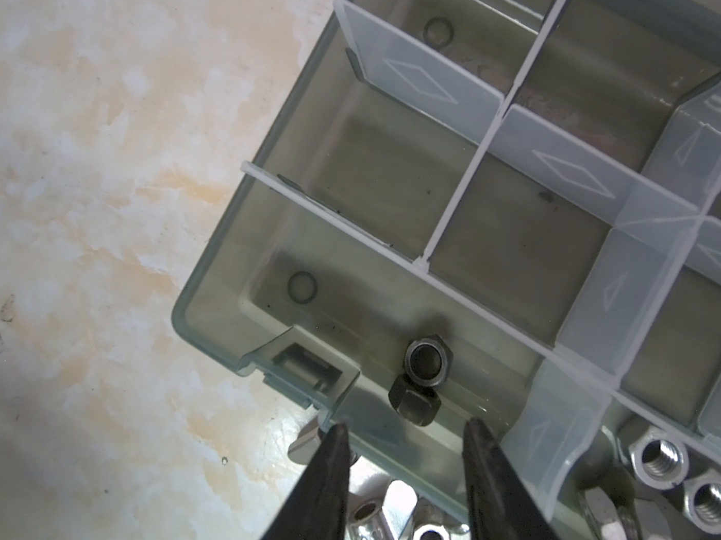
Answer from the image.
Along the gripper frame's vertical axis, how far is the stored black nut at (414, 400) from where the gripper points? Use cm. Shift 3.6 centimetres down.
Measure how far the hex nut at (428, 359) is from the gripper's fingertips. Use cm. 7.0 centimetres, roughly.
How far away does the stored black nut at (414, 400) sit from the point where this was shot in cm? I'd estimate 15.4 centimetres.
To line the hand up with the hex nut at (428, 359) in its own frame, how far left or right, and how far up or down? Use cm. You'd move 0.8 centimetres right and 2.9 centimetres down.
